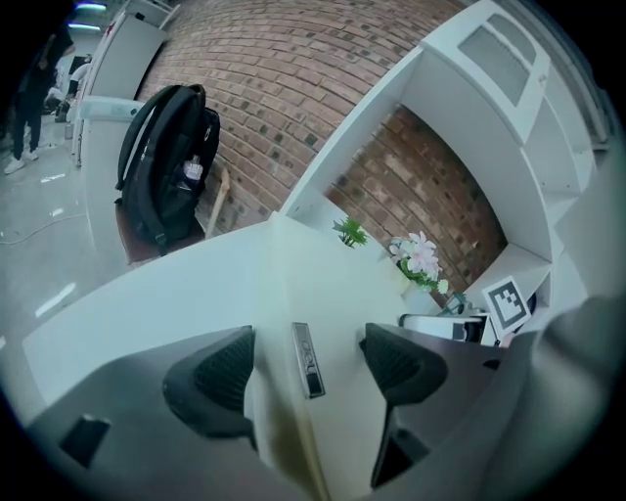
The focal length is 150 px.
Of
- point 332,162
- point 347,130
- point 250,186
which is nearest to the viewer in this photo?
point 347,130

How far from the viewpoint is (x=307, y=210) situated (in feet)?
1.539

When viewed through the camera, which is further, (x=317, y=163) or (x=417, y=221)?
(x=417, y=221)

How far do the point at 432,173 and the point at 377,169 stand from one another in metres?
0.218

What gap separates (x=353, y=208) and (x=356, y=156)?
0.200m

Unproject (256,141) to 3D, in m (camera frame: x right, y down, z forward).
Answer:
(-0.242, -0.476, 0.529)

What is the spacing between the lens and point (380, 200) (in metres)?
0.514

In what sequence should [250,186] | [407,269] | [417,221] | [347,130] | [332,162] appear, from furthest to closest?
[250,186] > [417,221] > [407,269] > [332,162] > [347,130]

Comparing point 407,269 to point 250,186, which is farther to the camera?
point 250,186

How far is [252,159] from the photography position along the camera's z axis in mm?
561

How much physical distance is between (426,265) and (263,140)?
2.425 feet

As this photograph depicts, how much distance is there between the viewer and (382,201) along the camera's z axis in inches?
20.21

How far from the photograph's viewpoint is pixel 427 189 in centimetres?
45.0

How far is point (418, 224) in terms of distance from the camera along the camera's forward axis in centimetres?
50.7

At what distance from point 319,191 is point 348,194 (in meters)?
0.182

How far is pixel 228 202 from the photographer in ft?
2.174

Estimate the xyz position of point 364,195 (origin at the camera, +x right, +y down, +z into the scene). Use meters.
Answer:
(0.195, -0.214, 0.524)

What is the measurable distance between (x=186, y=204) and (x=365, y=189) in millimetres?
640

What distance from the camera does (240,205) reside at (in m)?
0.655

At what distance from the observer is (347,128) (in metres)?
0.211

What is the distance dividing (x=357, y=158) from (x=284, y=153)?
0.289 metres

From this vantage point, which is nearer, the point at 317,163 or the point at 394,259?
the point at 317,163

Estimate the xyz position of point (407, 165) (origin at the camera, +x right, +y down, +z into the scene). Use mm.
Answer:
(346, -314, 442)
